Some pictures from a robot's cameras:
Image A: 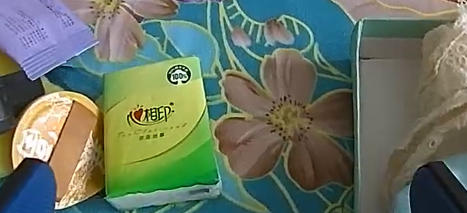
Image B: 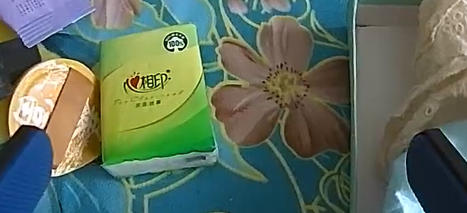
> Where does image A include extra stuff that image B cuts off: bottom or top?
Top.
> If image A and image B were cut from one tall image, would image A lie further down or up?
Up.
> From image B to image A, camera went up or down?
Up.
